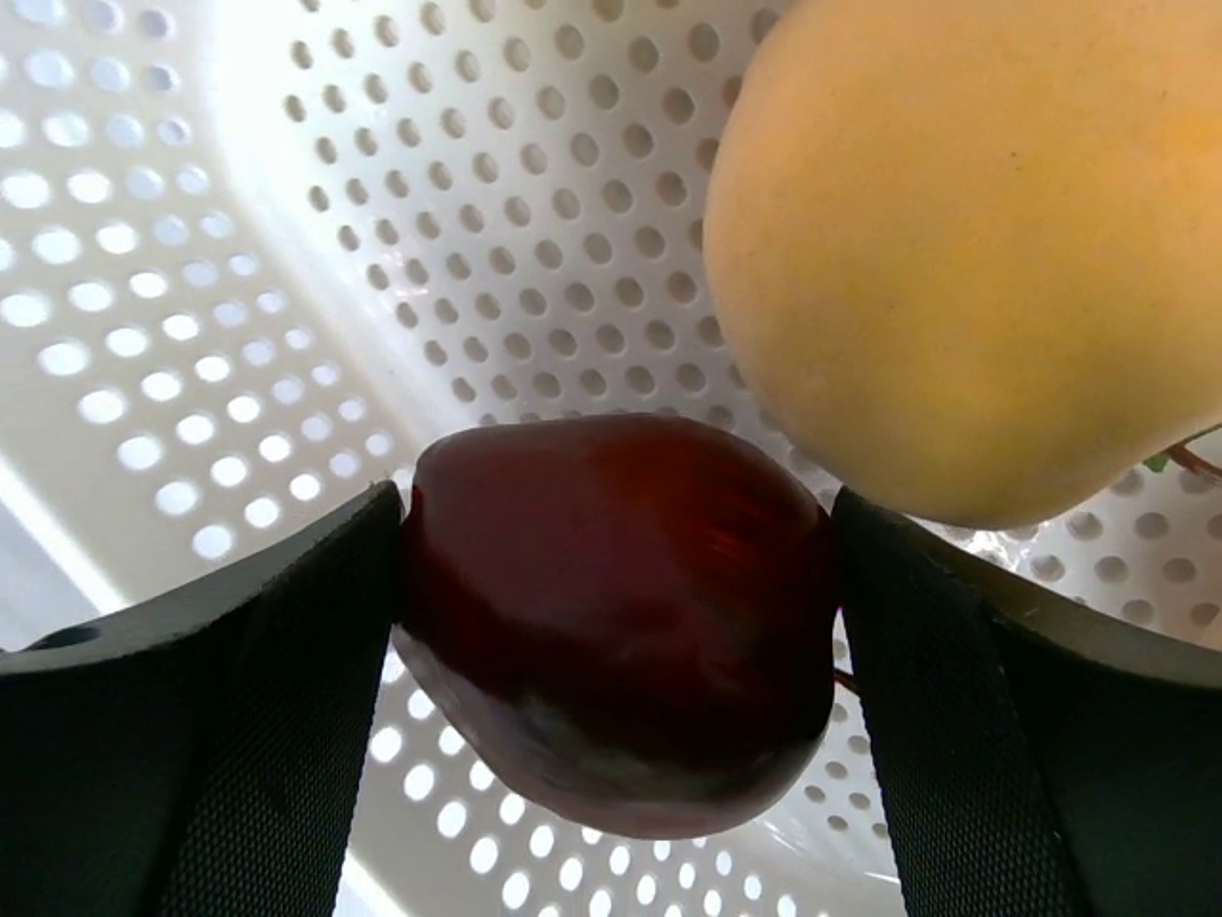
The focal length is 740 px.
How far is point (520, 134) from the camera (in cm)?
17.1
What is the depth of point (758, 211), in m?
0.099
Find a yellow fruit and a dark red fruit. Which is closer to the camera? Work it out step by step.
Yellow fruit: at (974, 249), depth ≈ 8.3 cm
Dark red fruit: at (621, 612), depth ≈ 12.2 cm
Compare the depths: 8.3 < 12.2
Closer to the camera: yellow fruit
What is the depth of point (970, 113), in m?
0.080
